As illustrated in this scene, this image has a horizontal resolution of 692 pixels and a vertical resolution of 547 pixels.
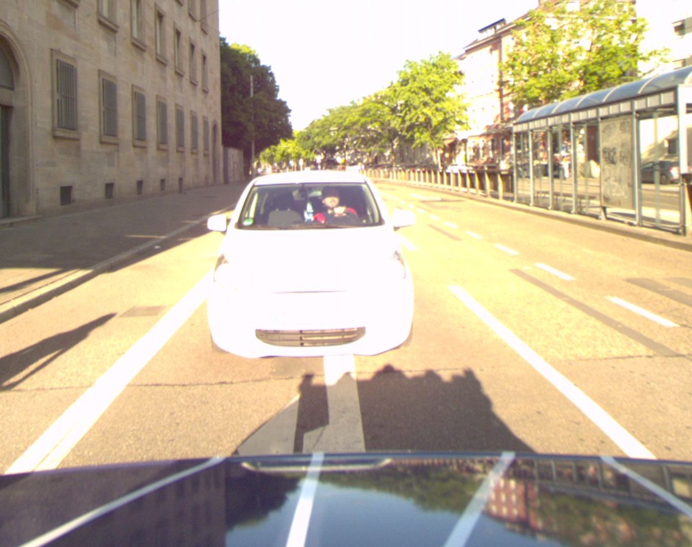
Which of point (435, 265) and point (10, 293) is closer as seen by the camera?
point (10, 293)

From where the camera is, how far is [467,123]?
206 feet

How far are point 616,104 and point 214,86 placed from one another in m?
30.6

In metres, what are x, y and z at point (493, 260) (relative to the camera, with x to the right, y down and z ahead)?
(2.38, -0.25, 9.38)

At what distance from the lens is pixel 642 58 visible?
3958cm

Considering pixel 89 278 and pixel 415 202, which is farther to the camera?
pixel 415 202

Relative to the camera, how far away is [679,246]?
379 inches

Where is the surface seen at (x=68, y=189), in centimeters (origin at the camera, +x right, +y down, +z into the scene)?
(-820, -248, 1604)

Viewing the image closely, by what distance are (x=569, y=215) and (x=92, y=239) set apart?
1135cm

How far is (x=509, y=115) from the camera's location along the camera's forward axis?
58443mm

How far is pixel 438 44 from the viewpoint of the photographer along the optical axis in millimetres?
64390

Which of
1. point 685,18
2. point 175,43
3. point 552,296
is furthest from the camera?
point 685,18

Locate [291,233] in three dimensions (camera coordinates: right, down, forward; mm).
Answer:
(-615, -465, 6244)

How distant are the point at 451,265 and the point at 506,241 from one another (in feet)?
8.98

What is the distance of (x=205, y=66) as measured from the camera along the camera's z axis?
114 feet

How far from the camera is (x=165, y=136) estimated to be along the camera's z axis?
2488cm

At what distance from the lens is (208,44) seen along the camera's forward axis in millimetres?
34423

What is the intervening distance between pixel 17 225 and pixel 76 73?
18.4 ft

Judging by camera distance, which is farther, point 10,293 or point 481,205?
point 481,205

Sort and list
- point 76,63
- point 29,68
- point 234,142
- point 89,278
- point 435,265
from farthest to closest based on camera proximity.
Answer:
point 234,142
point 76,63
point 29,68
point 435,265
point 89,278

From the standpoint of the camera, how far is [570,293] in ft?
23.2

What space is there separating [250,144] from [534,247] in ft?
162

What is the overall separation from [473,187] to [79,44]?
15.6 meters
